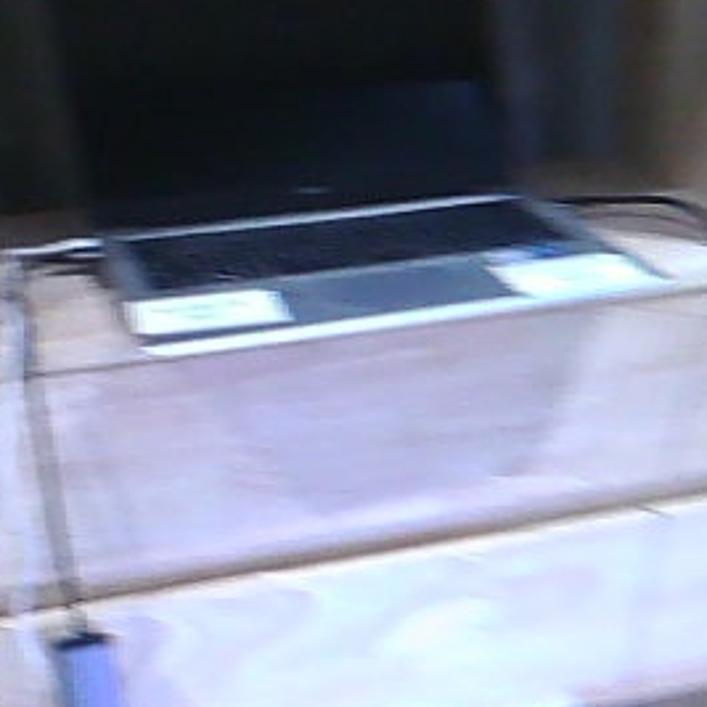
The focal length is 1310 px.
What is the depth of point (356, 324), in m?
0.736
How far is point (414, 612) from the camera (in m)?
0.891
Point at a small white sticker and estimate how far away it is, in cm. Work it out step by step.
Location: (210, 311)
Opposite edges: (128, 321), (283, 303)
Span in the image = sqrt((283 - 128)^2 + (321 - 303)^2) = 156 px
True span: about 8.8 cm
Depth = focal length * true span / span in the image = 1310 * 8.8 / 156 = 73.9 cm
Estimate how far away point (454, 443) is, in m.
0.847
